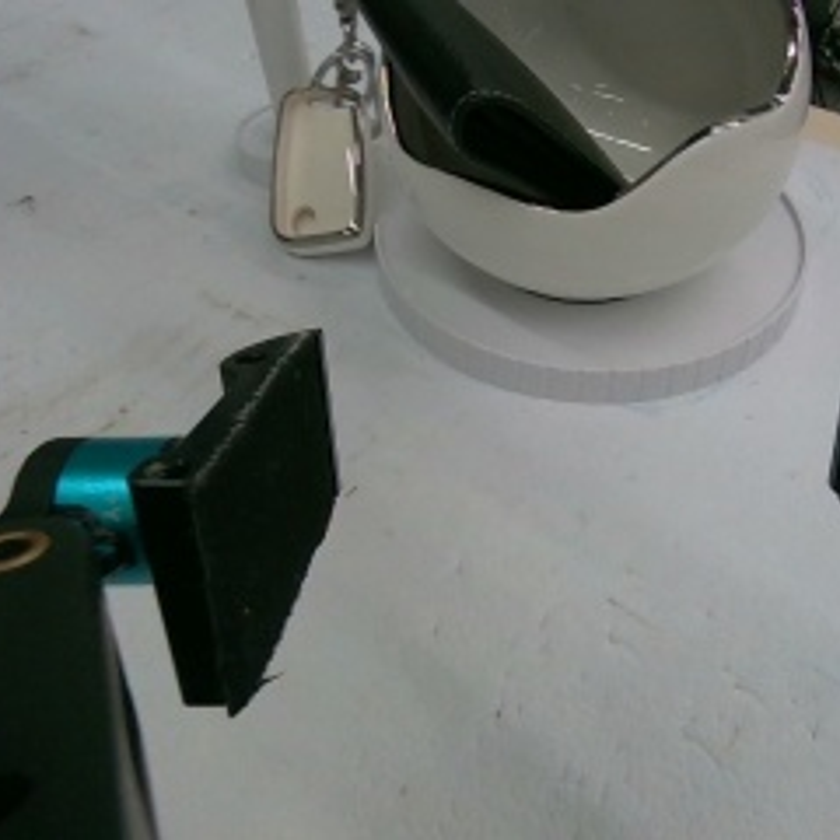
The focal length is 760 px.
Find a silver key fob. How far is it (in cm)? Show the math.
Pixel: (320, 173)
Opposite edges: (274, 171), (365, 171)
Size in the image = 365 - 274 = 91 px
Physical size ≈ 3.7 cm
Depth = focal length · physical size / size in the image = 760 · 3.7 / 91 = 30.9 cm
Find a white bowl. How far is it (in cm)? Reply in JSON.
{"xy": [680, 75], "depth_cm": 28.4}
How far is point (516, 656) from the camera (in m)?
0.197
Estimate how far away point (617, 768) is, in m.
0.180
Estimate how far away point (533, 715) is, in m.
0.188
